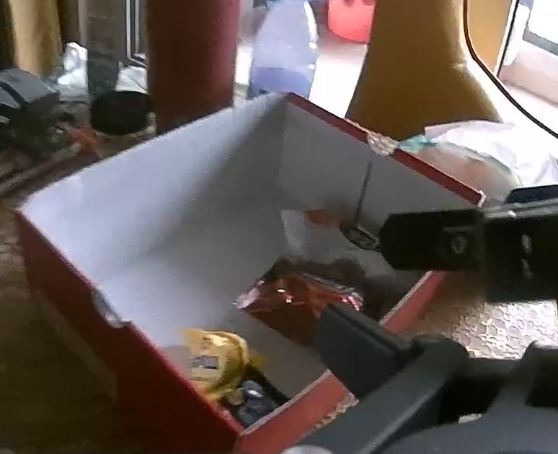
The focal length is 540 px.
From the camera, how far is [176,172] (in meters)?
0.416

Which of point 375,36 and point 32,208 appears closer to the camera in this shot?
point 32,208

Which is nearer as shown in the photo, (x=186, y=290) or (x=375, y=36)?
(x=186, y=290)

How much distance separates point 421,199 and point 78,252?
0.272m

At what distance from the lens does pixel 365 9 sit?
224.0 cm

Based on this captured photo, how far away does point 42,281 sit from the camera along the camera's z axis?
32.2 centimetres

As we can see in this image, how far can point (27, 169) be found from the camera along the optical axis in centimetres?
49.4

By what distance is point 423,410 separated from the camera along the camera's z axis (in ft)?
0.270

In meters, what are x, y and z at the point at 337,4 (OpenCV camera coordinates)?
(0.295, -0.979, 2.273)

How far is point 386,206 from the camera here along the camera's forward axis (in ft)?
1.504

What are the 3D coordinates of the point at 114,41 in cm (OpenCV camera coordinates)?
(-17.7, -20.5, 54.9)

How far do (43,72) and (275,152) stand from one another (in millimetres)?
1326

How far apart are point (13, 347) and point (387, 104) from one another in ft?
2.362

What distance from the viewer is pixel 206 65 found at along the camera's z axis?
51.4cm

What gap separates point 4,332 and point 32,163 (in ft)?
0.688

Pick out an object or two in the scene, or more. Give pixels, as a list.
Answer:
- box (91,275)

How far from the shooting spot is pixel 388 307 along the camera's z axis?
384 mm

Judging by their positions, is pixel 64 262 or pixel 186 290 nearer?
pixel 64 262
